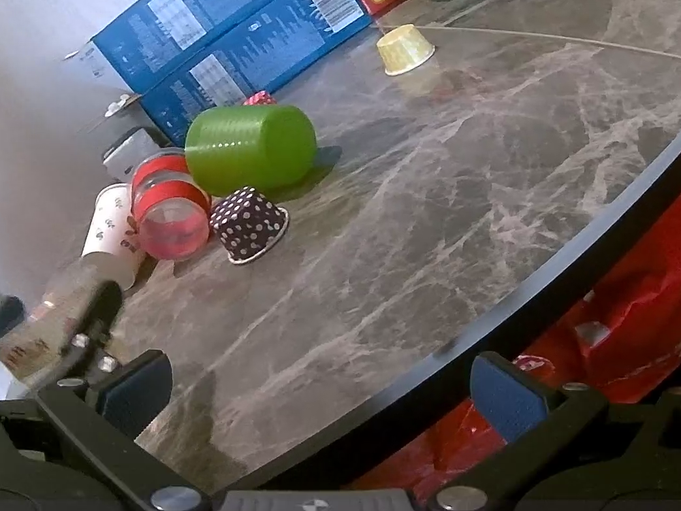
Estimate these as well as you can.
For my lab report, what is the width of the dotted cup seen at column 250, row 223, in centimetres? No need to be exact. That'd be about 4 centimetres.
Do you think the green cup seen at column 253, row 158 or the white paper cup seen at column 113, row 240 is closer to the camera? The green cup, it seems.
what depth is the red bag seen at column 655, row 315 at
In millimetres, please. Approximately 312 millimetres.
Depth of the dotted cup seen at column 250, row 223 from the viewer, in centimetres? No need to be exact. I'd estimate 30 centimetres.
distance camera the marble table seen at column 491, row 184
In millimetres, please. I'd estimate 223 millimetres.
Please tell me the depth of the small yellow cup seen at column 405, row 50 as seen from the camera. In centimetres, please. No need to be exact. The small yellow cup seen at column 405, row 50 sits about 39 centimetres away.
